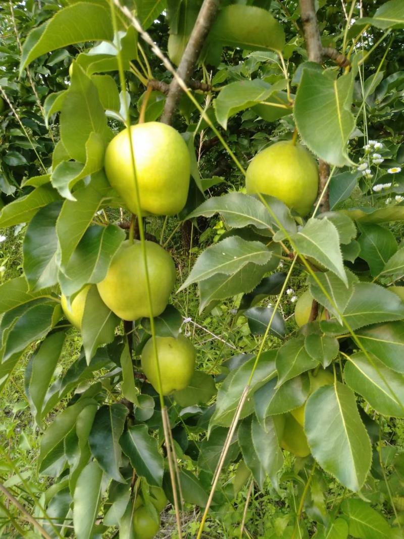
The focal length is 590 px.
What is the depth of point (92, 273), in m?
0.426
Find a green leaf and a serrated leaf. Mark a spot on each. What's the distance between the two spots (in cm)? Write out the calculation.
Green leaf: pixel (247, 211), depth ≈ 48.5 cm
Serrated leaf: pixel (338, 434), depth ≈ 45.4 cm
Gap across the image ≈ 18.6 cm
Depth gap = 48.5 - 45.4 = 3.1 cm
Straight-line distance = sqrt(gap across the image^2 + depth gap^2) = sqrt(18.6^2 + 3.1^2) = 18.9 cm
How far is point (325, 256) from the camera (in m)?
0.403
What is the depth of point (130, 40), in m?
0.438
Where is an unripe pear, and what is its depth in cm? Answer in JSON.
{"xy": [150, 168], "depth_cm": 43.1}
